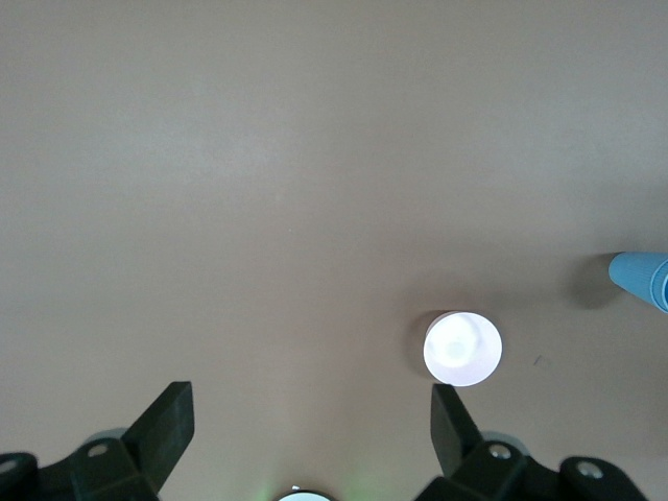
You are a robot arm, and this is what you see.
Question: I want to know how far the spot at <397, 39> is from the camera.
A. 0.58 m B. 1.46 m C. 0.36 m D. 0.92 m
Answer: A. 0.58 m

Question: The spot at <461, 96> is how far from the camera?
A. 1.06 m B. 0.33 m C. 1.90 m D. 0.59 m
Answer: D. 0.59 m

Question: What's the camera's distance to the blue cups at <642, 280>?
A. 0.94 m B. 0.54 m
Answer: B. 0.54 m

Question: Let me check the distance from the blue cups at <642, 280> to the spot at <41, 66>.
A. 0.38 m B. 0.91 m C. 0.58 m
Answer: B. 0.91 m

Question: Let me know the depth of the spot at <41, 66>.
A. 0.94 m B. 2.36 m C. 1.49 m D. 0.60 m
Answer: D. 0.60 m

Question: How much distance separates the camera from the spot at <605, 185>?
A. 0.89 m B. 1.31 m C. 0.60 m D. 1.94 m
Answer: C. 0.60 m

